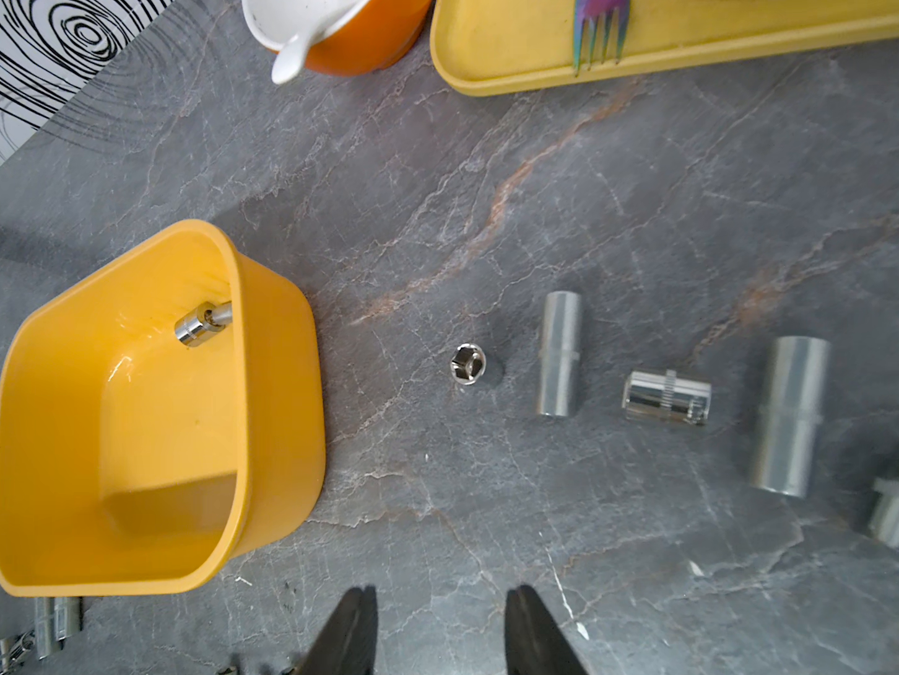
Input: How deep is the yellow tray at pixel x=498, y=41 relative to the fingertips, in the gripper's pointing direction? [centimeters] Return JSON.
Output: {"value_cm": 19.4}
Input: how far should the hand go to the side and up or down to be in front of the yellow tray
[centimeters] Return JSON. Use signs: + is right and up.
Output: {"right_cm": 2.8, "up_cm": 13.2}
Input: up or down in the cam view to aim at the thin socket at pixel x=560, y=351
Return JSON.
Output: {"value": "up"}
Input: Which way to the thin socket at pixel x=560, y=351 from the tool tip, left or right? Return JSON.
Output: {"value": "right"}
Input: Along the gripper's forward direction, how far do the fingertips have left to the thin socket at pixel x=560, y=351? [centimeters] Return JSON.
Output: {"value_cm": 9.1}
